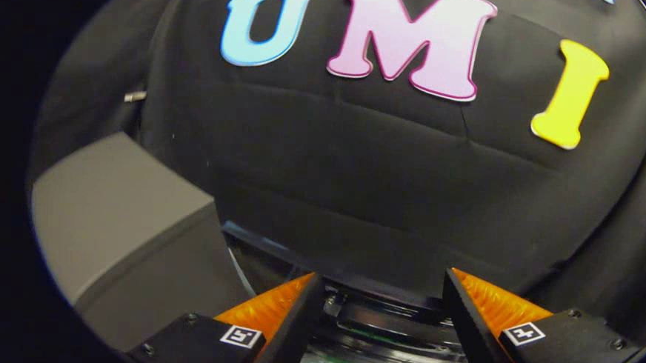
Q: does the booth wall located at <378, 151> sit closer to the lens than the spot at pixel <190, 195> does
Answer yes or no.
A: No
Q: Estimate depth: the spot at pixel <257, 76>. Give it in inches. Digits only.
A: 25.1
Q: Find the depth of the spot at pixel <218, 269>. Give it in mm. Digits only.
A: 276
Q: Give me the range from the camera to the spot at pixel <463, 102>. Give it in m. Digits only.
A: 0.450
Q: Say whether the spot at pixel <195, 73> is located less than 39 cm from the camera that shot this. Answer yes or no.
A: No
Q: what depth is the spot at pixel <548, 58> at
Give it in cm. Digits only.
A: 29.8
